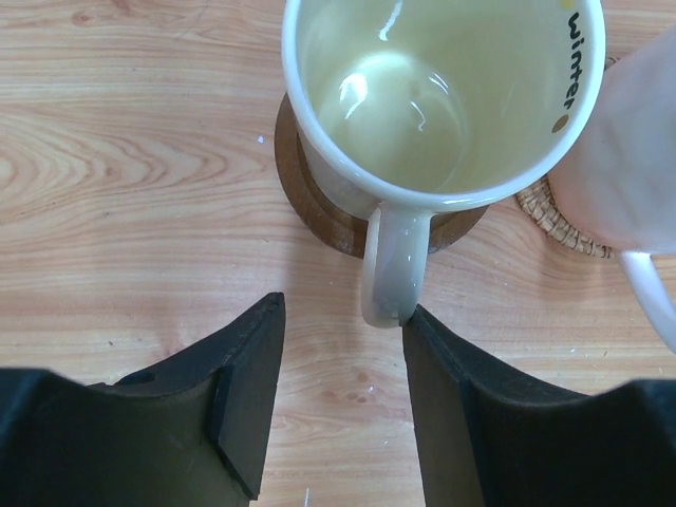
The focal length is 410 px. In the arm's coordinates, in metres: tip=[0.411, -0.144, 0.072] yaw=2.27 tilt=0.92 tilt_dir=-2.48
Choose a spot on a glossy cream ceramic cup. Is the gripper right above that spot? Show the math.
Glossy cream ceramic cup: at (487, 85)
Where the gripper would land: (338, 299)
Gap right in the picture ≈ 0.052 m
Gap up in the picture ≈ 0.083 m
Picture right, in the arm's axes = (cos(yaw), sin(yaw)) = (cos(2.27), sin(2.27)) = (-0.644, 0.765)
Picture up, in the arm's axes = (-sin(yaw), cos(yaw)) = (-0.765, -0.644)
Move = gap right × picture right + gap up × picture up = 0.052 × (-0.644, 0.765) + 0.083 × (-0.765, -0.644) = (-0.097, -0.014) m
New position = tip + move = (0.411, -0.144) + (-0.097, -0.014) = (0.314, -0.158) m
Distance to move = √((-0.097)² + (-0.014)²) = 0.098 m
Lined up (within 0.02 m)? 0.098 ≥ 0.02, so no
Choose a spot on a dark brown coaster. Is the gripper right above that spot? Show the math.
Dark brown coaster: at (336, 227)
Where the gripper would land: (338, 299)
Gap right in the picture ≈ -0.002 m
Gap up in the picture ≈ 0.035 m
Picture right, in the arm's axes = (cos(yaw), sin(yaw)) = (cos(2.27), sin(2.27)) = (-0.644, 0.765)
Picture up, in the arm's axes = (-sin(yaw), cos(yaw)) = (-0.765, -0.644)
Move = gap right × picture right + gap up × picture up = -0.002 × (-0.644, 0.765) + 0.035 × (-0.765, -0.644) = (-0.025, -0.024) m
New position = tip + move = (0.411, -0.144) + (-0.025, -0.024) = (0.386, -0.168) m
Distance to move = √((-0.025)² + (-0.024)²) = 0.035 m
Lined up (within 0.02 m)? 0.035 ≥ 0.02, so no
